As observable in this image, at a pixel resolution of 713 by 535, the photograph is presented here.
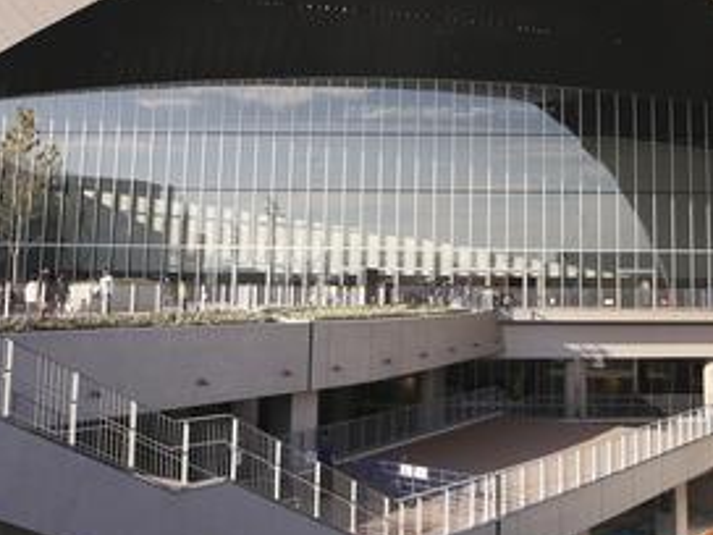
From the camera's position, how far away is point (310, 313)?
2711 cm

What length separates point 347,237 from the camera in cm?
4049

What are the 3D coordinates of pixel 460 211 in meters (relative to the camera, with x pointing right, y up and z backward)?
(4.15, 2.25, -40.23)

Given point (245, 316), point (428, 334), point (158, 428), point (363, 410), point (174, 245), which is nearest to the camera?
point (158, 428)

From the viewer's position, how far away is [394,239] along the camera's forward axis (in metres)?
40.4

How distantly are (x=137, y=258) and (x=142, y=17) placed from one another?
32.3 ft

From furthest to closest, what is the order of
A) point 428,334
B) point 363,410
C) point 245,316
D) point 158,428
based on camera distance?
1. point 363,410
2. point 428,334
3. point 245,316
4. point 158,428

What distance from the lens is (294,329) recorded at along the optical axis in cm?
2294

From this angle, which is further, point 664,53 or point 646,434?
point 664,53

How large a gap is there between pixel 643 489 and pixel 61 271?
82.4 ft

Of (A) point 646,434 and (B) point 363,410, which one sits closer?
(A) point 646,434

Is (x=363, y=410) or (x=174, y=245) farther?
(x=174, y=245)

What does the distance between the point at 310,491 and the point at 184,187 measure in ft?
87.5

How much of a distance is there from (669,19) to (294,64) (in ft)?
48.0

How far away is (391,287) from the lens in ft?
132

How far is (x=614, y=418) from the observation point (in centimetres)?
3666

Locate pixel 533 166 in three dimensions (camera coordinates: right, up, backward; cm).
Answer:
(709, 403, -3997)

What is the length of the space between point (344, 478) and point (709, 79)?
27.5 meters

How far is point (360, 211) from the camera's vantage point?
4056 cm

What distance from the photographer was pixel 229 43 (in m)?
38.3

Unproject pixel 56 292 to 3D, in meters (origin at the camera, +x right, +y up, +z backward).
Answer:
(-8.11, -0.58, -29.65)

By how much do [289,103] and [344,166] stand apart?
3.34m

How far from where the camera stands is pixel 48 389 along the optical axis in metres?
15.6
